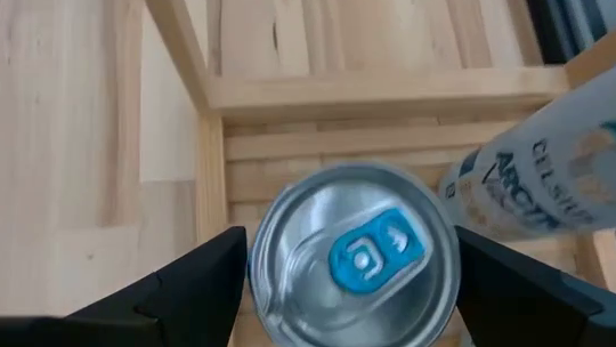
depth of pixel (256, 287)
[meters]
about 0.089 m
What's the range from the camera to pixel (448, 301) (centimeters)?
about 8.8 cm
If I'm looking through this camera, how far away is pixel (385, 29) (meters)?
about 0.276 m
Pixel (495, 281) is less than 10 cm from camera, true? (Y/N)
Y
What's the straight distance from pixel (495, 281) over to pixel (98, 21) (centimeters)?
about 28.4 cm
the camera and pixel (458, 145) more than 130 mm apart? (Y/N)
Y
